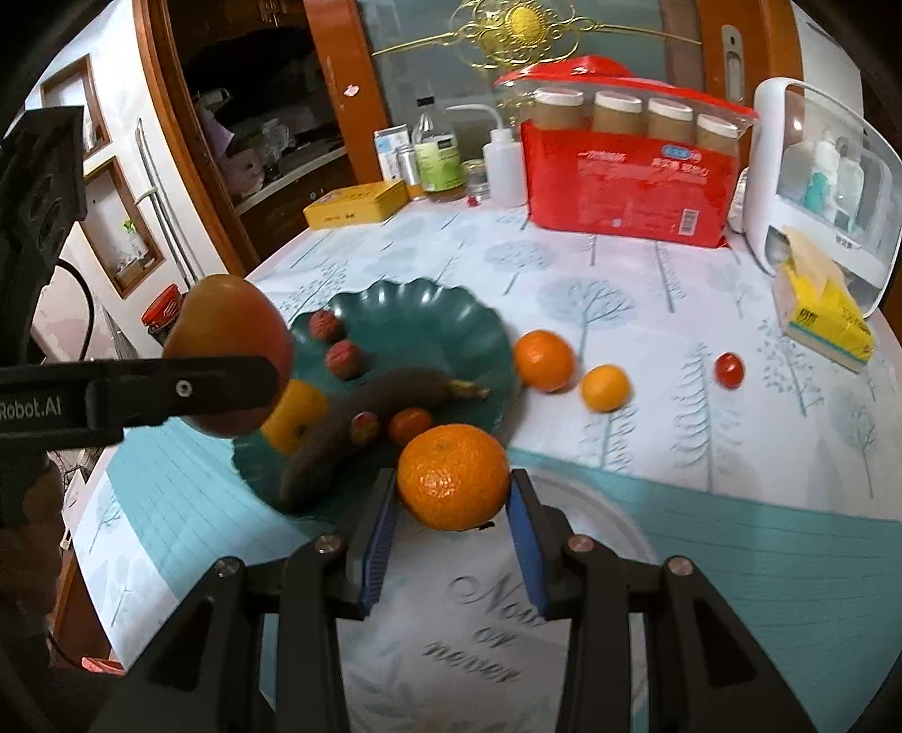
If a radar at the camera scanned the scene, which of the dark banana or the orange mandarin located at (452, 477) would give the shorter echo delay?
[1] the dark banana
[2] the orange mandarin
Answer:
[2] the orange mandarin
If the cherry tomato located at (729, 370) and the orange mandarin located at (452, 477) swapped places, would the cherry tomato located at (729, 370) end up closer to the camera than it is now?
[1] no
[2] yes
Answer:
[2] yes
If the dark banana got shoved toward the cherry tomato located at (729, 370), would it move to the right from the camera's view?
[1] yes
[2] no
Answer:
[1] yes
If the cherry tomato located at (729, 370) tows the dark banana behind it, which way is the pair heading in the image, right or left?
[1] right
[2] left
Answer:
[1] right
